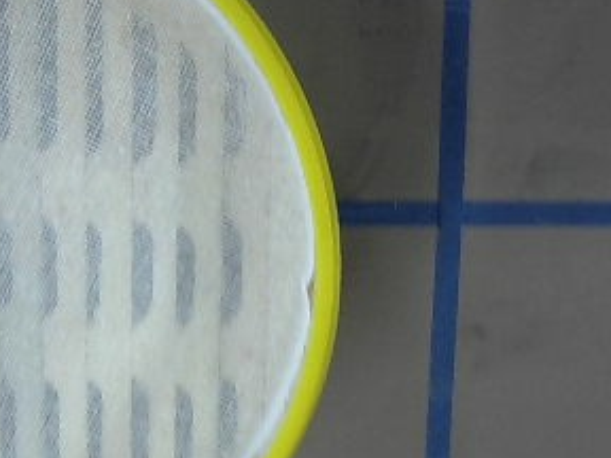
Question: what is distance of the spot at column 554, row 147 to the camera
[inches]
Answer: Close to 15.3 in.

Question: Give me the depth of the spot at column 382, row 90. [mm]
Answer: Depth: 379 mm.

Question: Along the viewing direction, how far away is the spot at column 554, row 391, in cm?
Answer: 40.2 cm or so.

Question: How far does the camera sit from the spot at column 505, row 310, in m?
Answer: Looks like 0.395 m.

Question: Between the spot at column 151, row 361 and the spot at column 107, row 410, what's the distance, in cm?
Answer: They're about 2.1 cm apart.

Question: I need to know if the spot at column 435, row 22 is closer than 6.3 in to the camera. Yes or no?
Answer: No.

